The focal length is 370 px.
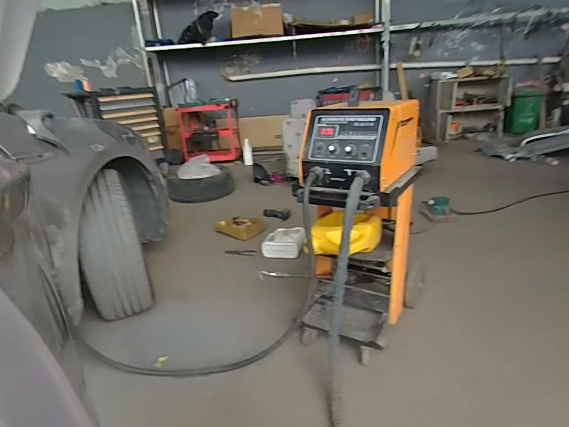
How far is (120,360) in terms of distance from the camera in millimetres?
1246

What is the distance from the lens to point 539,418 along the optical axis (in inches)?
35.12

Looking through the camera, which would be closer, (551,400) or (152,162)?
(551,400)

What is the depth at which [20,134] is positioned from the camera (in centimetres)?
111.8

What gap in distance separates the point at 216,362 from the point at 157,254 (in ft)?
3.326

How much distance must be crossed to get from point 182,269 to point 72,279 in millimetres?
891

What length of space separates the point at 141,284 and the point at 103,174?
48.6 centimetres

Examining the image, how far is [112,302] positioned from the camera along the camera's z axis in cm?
142.8

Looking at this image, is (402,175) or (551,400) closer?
(551,400)

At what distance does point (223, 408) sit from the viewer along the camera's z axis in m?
1.190

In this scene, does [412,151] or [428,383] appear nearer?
[428,383]

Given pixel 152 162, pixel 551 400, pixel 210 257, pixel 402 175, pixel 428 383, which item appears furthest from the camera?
pixel 210 257

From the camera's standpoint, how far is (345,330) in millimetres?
1383

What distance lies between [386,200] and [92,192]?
1.090 m

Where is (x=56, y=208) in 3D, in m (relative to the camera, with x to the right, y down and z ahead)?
(-0.705, -0.016, 1.138)

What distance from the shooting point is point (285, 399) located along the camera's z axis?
113.9cm

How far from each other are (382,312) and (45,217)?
1.155 m

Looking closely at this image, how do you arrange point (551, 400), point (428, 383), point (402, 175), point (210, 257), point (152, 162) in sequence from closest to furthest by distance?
point (551, 400) → point (428, 383) → point (402, 175) → point (152, 162) → point (210, 257)

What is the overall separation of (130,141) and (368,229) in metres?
1.346

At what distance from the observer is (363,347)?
4.200 ft

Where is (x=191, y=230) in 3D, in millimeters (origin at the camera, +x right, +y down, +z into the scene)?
(-658, 124, 2618)

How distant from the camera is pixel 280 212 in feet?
8.927

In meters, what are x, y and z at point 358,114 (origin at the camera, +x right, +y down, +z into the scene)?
(0.236, -0.313, 1.170)
